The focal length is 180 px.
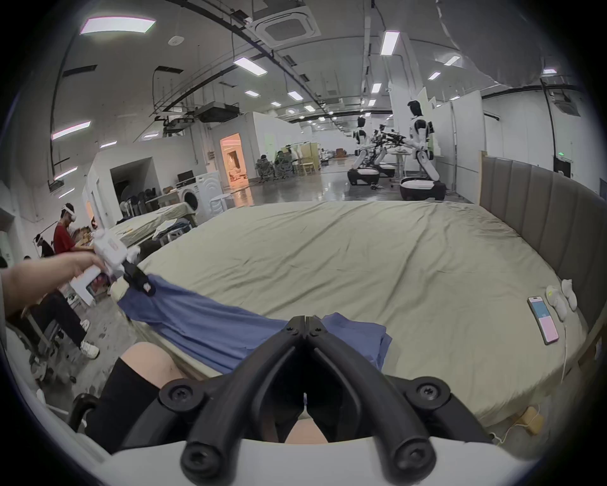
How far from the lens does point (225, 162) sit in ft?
24.296

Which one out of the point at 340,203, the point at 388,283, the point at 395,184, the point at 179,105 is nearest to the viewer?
the point at 388,283

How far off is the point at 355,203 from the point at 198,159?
27.775 ft

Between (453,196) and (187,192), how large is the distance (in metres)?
4.732

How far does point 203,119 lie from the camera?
17.726ft

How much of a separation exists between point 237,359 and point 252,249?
468mm

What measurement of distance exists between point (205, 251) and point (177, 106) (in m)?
8.105

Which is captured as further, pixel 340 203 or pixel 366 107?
pixel 366 107

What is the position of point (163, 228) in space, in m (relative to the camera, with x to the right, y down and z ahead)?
(-1.239, -0.127, 1.283)

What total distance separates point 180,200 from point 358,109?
8.493 metres

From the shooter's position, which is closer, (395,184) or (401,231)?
(401,231)

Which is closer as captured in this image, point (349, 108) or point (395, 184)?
point (395, 184)

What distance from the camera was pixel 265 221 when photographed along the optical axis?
1.003 m

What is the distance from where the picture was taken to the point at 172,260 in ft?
2.379

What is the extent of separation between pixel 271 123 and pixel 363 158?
5.920 metres

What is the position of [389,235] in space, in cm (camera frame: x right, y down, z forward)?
(33.4, -2.8, 64.6)

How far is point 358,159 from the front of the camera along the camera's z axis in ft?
12.115

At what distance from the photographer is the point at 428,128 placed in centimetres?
174.5

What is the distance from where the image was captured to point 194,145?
6.448 m

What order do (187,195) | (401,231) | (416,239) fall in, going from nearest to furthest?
1. (416,239)
2. (401,231)
3. (187,195)

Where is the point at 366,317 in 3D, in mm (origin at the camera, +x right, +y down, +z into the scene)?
(133, 157, 344)

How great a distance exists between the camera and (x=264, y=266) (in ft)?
1.876

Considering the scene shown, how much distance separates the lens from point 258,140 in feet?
21.942
